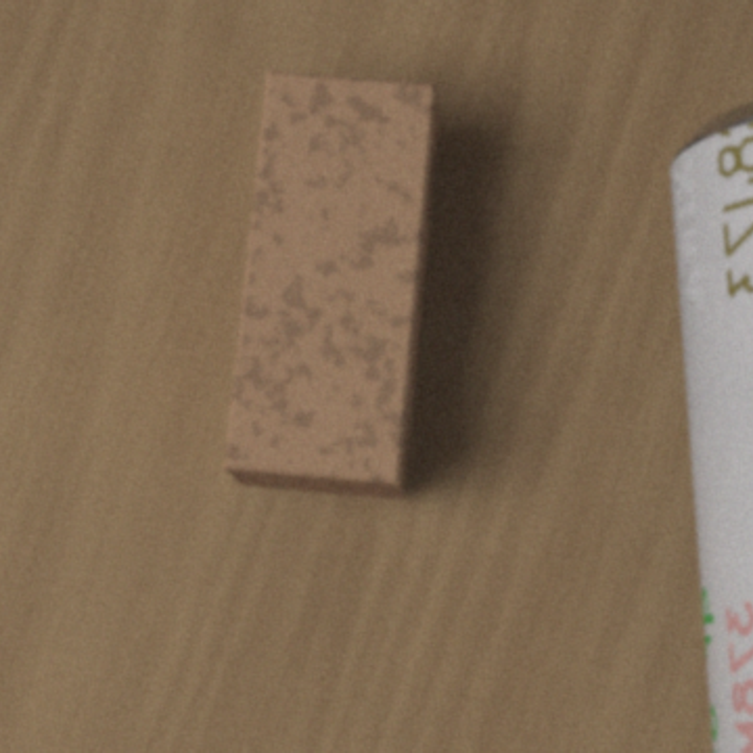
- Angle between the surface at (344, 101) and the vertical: 90 degrees
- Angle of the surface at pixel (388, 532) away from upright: 90 degrees
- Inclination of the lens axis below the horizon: 80 degrees
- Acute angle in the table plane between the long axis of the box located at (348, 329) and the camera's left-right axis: 85 degrees
